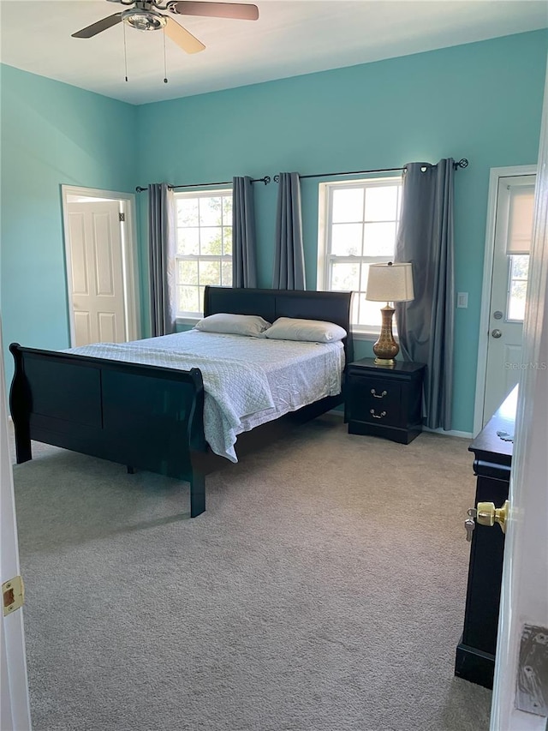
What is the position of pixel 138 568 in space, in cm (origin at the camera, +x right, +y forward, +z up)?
(-63, 251, -95)

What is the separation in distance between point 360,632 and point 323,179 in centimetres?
381

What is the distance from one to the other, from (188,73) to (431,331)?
305cm

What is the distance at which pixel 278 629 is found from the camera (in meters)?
2.09

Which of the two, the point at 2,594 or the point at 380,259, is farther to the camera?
the point at 380,259

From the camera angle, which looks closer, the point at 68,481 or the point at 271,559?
the point at 271,559

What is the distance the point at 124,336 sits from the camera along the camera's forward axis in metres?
6.02

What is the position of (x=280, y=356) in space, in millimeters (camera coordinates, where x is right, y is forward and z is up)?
(46, 3889, 62)

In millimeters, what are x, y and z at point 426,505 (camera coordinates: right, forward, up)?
(903, 3174, -825)

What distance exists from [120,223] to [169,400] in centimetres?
342

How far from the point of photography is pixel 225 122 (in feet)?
17.1

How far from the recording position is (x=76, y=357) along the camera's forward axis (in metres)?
3.44

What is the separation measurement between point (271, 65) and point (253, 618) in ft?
13.8

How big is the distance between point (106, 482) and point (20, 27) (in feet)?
10.5

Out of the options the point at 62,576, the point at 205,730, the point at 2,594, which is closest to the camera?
the point at 2,594

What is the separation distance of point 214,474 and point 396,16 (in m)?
3.27

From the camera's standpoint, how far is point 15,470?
3695 mm

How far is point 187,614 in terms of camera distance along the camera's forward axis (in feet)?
7.15

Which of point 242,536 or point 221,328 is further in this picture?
point 221,328

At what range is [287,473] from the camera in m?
3.65

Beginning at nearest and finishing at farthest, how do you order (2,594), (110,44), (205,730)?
(2,594), (205,730), (110,44)

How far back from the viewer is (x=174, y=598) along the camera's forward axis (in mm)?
2283

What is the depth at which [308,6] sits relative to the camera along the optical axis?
3.40 meters
